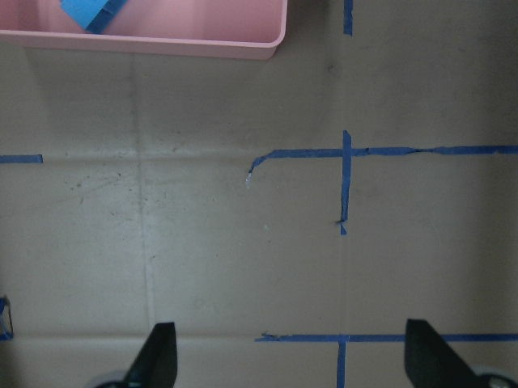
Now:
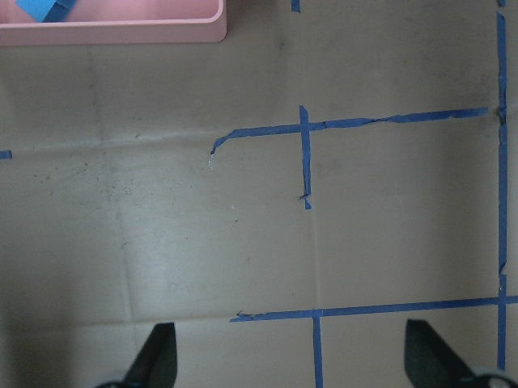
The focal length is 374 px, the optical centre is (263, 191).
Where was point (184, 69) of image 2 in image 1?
[227, 85]
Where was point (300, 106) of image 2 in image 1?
[344, 131]
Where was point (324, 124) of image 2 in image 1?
[367, 150]
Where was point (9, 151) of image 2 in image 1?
[40, 155]
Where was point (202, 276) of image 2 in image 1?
[230, 294]
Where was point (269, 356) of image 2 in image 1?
[291, 377]
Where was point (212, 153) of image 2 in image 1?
[250, 172]
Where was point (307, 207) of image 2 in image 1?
[343, 232]
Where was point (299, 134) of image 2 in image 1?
[340, 159]
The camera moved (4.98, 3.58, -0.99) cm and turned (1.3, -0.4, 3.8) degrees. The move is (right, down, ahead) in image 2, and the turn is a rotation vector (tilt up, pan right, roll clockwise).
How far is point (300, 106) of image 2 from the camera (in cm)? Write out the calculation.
Same point in image 1: (344, 131)
Lens distortion: small
Corrected for the turn = (344, 131) rotated by (-1.3, 0.4, -3.8) degrees = (343, 134)
Disparity in x = 343 - 300 = 43 px
Pixels from centre = 343 - 263 = 80 px
Depth = (focal length · move right - pixels from centre · move ahead) / disparity = (374 · 4.98 - 80 · (-0.99)) / 43 = (1862.52 - (-79.2)) / 43 = 1941.72 / 43 = 45.2 cm
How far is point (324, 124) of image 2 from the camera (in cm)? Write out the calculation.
Same point in image 1: (367, 150)
Lens distortion: small
Corrected for the turn = (367, 150) rotated by (-1.3, 0.4, -3.8) degrees = (367, 152)
Disparity in x = 367 - 324 = 43 px
Pixels from centre = 367 - 263 = 104 px
Depth = (focal length · move right - pixels from centre · move ahead) / disparity = (374 · 4.98 - 104 · (-0.99)) / 43 = (1862.52 - (-102.96)) / 43 = 1965.48 / 43 = 45.7 cm
